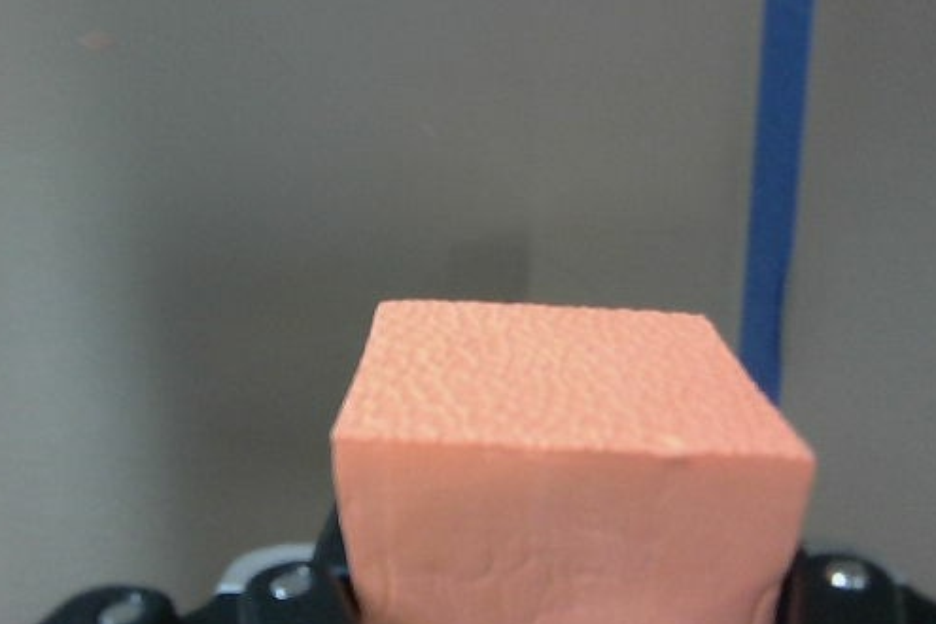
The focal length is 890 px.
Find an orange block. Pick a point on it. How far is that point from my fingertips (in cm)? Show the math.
Where the fingertips would meet: pixel (542, 498), depth ≈ 15.9 cm
Orange block: pixel (573, 486), depth ≈ 10.4 cm
Forward = object depth − fingertip depth = 10.4 − 15.9 = -5.5 cm
Right of the fingertips ≈ 0.0 cm
Down from the fingertips ≈ -1.5 cm
Straight-line distance = √(forward² + right² + down²) = √((-5.5)² + 0.0² + (-1.5)²) = 5.7 cm
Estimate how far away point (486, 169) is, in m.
0.206
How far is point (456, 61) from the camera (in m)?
0.200
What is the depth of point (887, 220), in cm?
20.7
